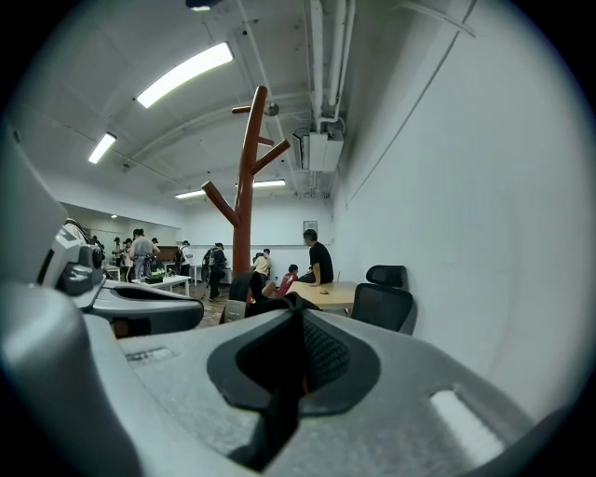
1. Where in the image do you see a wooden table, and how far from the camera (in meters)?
(327, 294), 1.54 metres
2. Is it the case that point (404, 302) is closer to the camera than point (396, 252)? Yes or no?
Yes.
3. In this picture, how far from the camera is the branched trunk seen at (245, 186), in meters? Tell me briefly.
I'd say 0.25 metres.
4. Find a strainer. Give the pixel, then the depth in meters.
This photo doesn't show any strainer.
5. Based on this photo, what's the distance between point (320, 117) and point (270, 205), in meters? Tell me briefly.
I'd say 3.33 metres.
